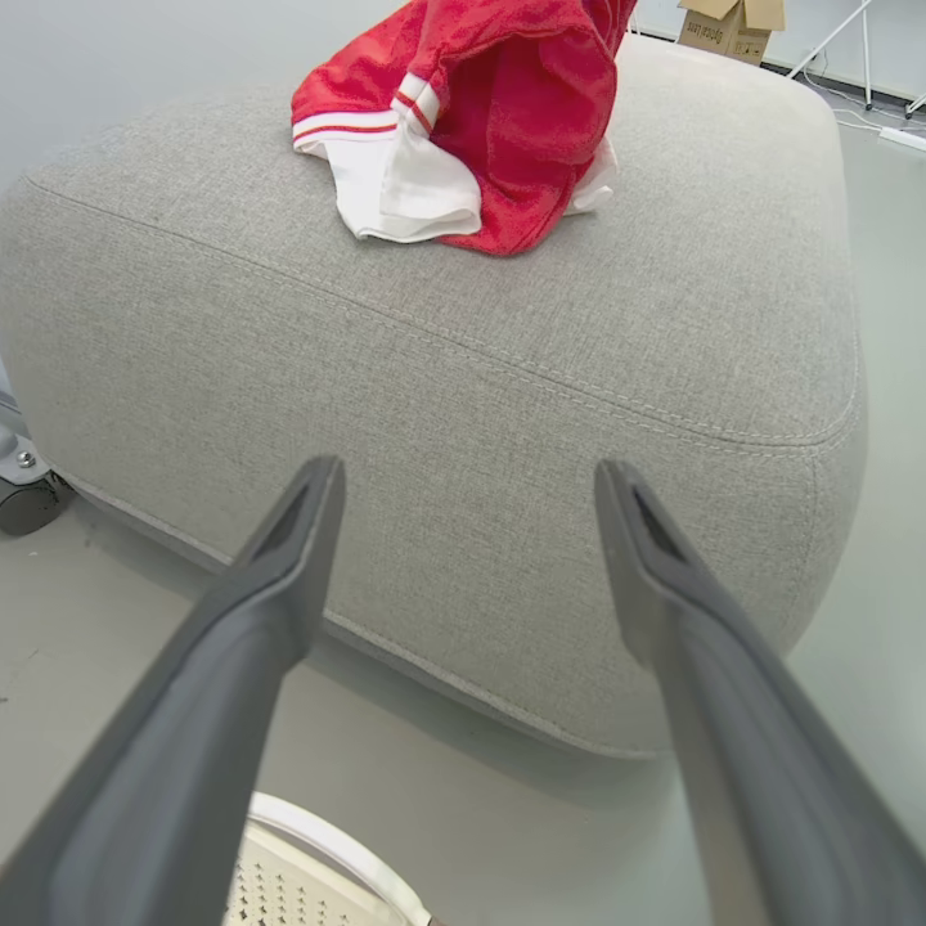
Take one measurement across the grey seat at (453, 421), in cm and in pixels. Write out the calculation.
Actual size ≈ 52.3 cm
Opposite edges: (62, 474), (863, 367)
Size in the image = sqrt((863 - 62)^2 + (474 - 367)^2) = 808 px
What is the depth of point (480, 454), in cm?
29.6
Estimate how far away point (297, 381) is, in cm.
31.9
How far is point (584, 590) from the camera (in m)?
0.30
